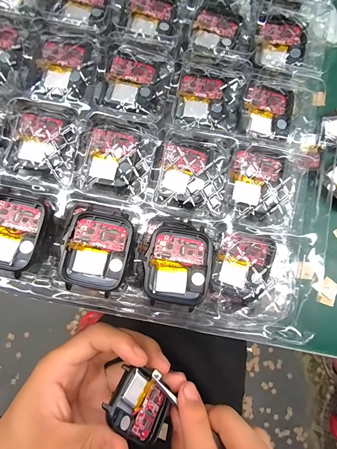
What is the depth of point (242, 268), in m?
0.158
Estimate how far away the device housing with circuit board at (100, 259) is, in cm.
14.7
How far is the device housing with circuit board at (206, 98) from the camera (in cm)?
17.9
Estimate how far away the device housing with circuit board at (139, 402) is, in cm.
16.6
